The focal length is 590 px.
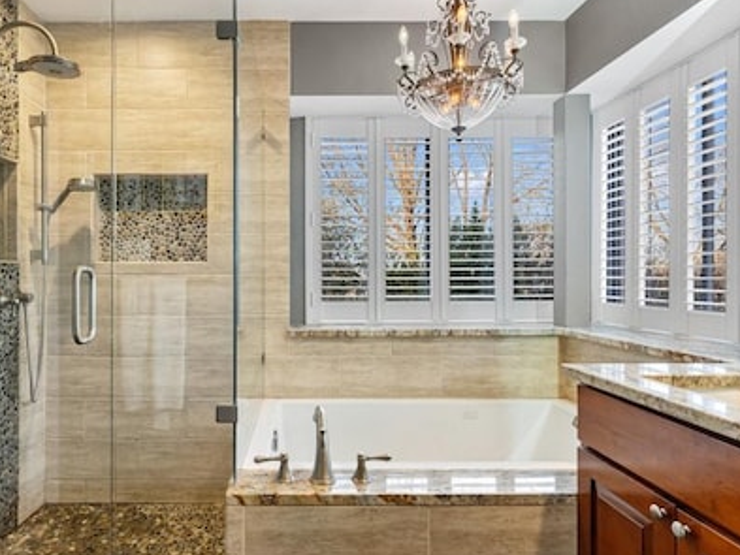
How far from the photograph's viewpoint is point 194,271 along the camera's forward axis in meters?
2.30

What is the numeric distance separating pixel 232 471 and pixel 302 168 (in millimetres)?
1815

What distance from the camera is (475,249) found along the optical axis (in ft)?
10.7

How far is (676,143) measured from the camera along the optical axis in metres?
2.59

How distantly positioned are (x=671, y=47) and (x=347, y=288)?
5.86ft

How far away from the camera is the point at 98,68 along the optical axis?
212cm

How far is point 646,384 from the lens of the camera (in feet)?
4.66

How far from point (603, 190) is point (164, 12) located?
7.36 feet

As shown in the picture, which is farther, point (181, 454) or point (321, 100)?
point (321, 100)

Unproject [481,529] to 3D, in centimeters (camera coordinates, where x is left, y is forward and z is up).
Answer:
(-30, 169, -70)

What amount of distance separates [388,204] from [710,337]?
5.12 ft

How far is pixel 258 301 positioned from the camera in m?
2.76

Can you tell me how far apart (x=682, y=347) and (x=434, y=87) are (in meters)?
1.33

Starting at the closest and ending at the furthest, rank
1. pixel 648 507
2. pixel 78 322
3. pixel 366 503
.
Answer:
pixel 648 507, pixel 366 503, pixel 78 322

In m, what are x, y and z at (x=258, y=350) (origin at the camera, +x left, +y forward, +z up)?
(0.53, 2.72, -0.34)

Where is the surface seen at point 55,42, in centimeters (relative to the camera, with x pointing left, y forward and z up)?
(118, 207, 89)

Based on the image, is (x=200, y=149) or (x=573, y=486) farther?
(x=200, y=149)

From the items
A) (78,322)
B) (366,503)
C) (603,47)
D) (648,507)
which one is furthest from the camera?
(603,47)

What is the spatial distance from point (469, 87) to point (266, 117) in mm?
1113

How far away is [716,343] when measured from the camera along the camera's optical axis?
236cm

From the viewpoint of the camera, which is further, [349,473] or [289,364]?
[289,364]

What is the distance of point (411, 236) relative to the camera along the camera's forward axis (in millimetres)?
3226

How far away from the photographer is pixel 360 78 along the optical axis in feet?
9.71
